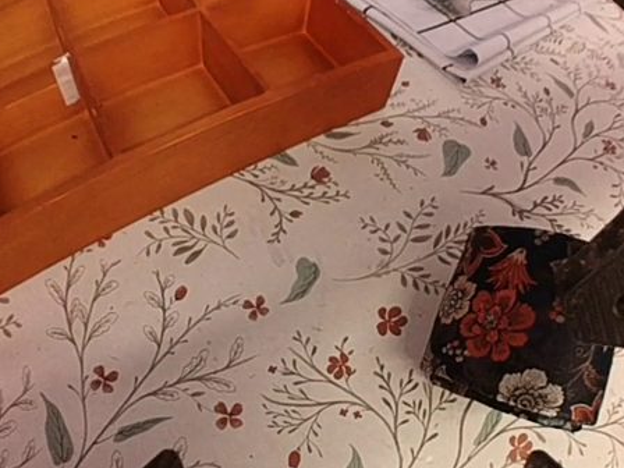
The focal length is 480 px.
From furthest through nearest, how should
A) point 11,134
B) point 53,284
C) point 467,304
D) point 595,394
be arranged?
point 11,134
point 53,284
point 467,304
point 595,394

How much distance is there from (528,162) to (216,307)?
0.226 meters

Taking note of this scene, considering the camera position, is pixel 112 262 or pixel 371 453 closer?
pixel 371 453

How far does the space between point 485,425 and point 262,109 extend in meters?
0.196

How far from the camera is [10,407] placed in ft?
0.628

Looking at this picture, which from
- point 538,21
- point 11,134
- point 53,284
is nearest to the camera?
point 53,284

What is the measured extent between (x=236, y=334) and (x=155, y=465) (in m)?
0.139

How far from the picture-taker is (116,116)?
274 millimetres

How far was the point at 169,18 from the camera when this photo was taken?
0.255m

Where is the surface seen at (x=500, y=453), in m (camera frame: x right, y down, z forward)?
(0.093, 0.111, 0.209)

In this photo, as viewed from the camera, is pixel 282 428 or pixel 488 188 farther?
pixel 488 188

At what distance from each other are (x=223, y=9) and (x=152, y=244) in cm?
15.1

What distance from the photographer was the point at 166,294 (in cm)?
23.0

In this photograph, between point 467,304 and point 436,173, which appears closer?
point 467,304

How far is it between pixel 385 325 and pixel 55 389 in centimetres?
16.9

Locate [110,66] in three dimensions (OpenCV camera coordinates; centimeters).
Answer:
(-12.2, -10.0, 25.7)

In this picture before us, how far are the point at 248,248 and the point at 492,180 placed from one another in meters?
0.160

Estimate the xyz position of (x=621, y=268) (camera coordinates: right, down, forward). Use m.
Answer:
(0.083, 0.009, 0.109)

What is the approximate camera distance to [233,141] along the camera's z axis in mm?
242

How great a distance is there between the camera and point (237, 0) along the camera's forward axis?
0.272 m

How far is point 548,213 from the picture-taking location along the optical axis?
28.3cm

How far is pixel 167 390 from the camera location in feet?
0.682

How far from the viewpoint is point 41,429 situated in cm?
18.9
